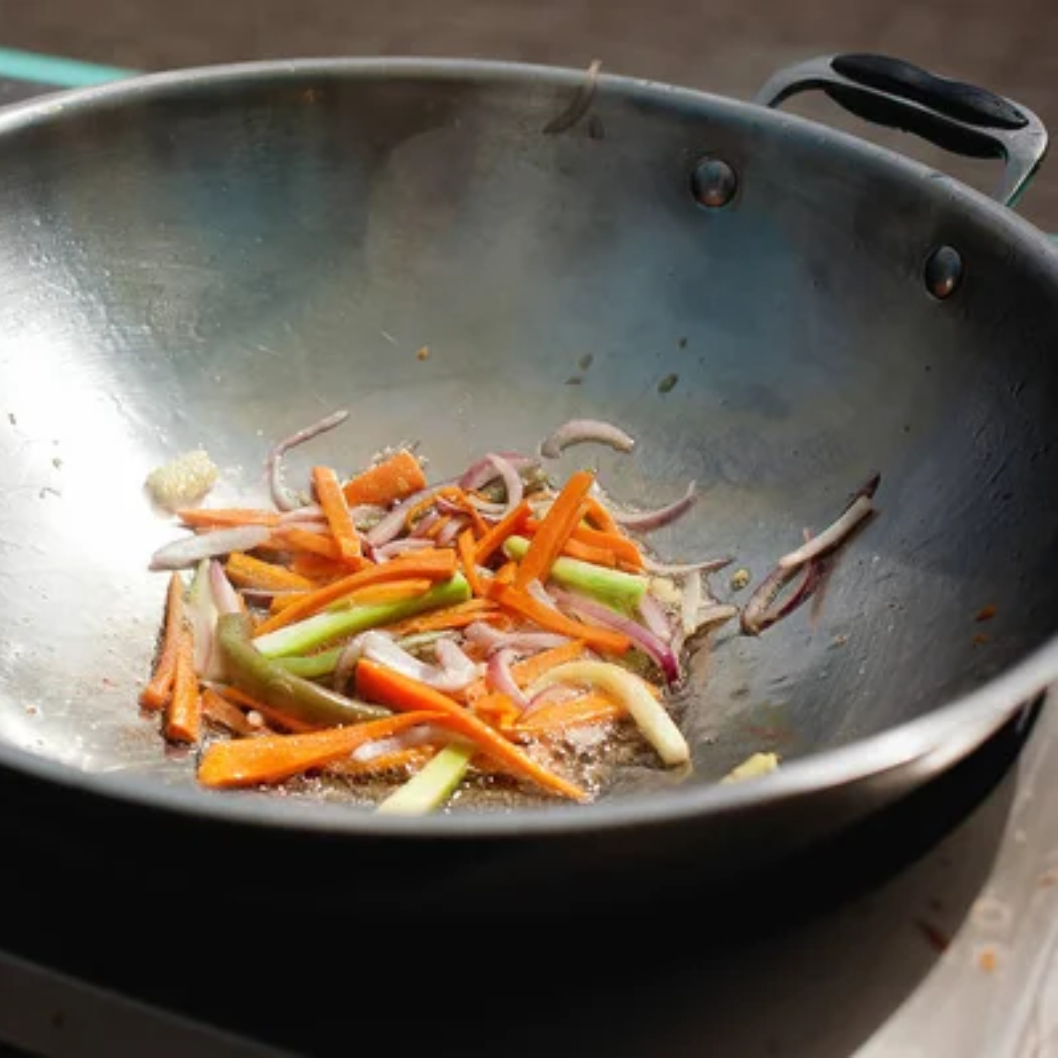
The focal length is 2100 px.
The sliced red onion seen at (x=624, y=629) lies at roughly 0.581 m from the camera.
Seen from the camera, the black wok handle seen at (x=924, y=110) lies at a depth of 0.589 m.
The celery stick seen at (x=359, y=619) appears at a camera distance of 0.587 m.
